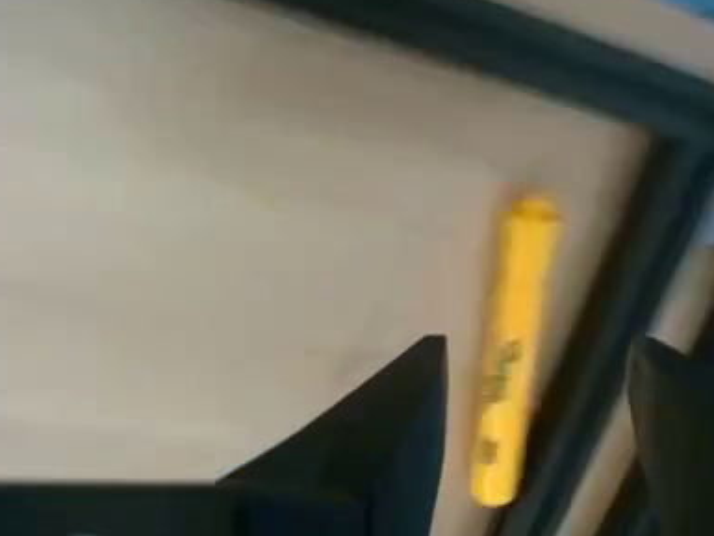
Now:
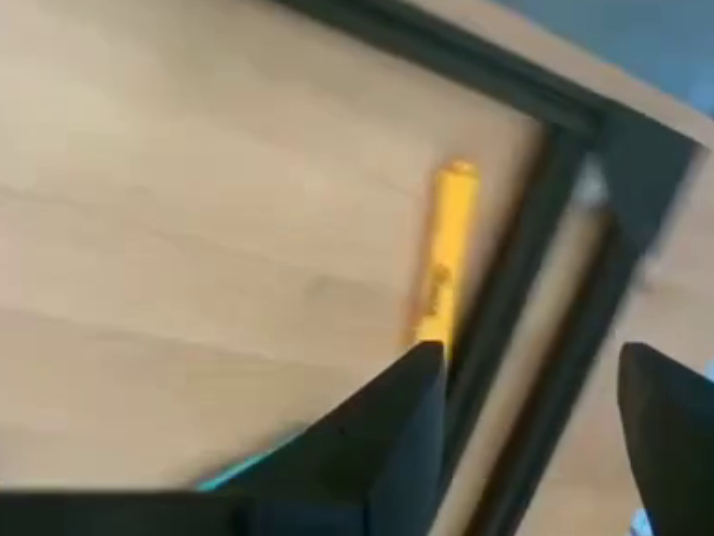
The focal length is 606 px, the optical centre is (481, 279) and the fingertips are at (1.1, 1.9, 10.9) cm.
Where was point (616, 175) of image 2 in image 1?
out of view
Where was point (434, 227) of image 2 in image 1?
[499, 285]
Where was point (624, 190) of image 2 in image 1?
out of view
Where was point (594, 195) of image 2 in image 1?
out of view
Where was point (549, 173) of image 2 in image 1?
[658, 200]
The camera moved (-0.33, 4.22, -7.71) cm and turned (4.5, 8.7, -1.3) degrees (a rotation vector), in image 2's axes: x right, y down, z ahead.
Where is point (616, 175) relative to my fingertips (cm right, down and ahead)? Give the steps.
Same point in image 1: out of view, so can't triangulate
Depth by eye ~ 29.2 cm
Right of the camera = (x - centre x) * depth / focal length = (616 - 481) * 29.2 / 606 = 6.5 cm
Down from the camera = (y - centre y) * depth / focal length = (175 - 279) * 29.2 / 606 = -5.0 cm
Offset = (right, down, depth) - fingertips = (6.5, -5.0, 29.2) - (1.1, 1.9, 10.9) = (5.4, -6.9, 18.3) cm
If I closed now, would that point be between the fingertips? no
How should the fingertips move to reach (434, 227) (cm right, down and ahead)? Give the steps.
Same point in image 1: (499, 285)
Lens distortion: small
Without the rotation = (499, 285) rotated by (-4.5, -8.7, 1.3) degrees = (406, 332)
Shift in y = 332 - 227 = 105 px
Pixels from centre = 332 - 279 = 53 px
Depth = (focal length * move down - pixels from centre * move ahead) / shift = (606 * 4.22 - 53 * (-7.71)) / 105 = (2557.32 - (-408.63)) / 105 = 2965.95 / 105 = 28.2 cm
Right of the camera = (x - centre x) * depth / focal length = (434 - 481) * 28.2 / 606 = -2.2 cm
Down from the camera = (y - centre y) * depth / focal length = (227 - 279) * 28.2 / 606 = -2.4 cm
Offset = (right, down, depth) - fingertips = (-2.2, -2.4, 28.2) - (1.1, 1.9, 10.9) = (-3.3, -4.3, 17.3) cm
If I closed now, would that point be between the fingertips? no
